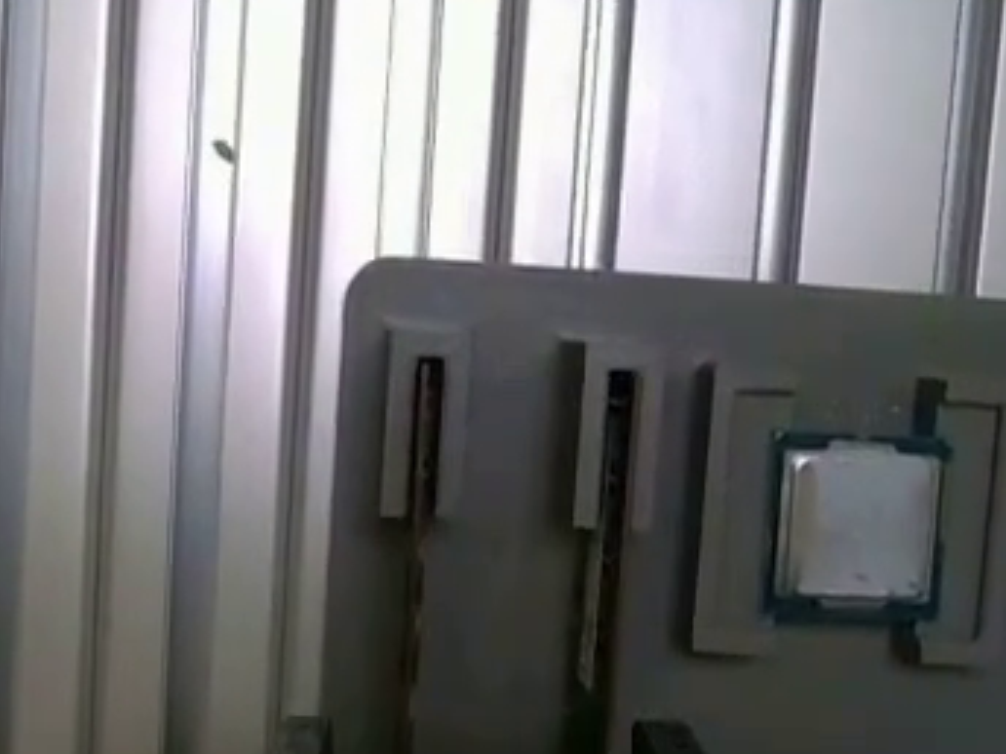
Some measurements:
Hey, how wide's the square processor? Answer: About 3.3 centimetres.
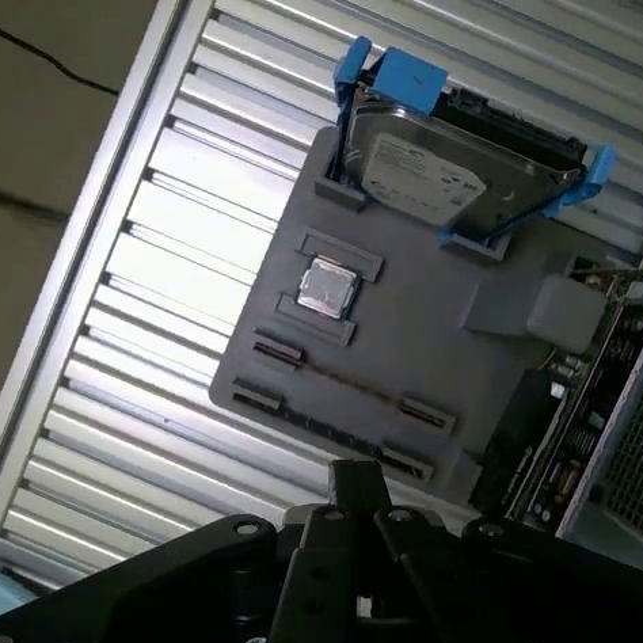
Hey, how wide's the small square chip? Answer: About 3.5 centimetres.
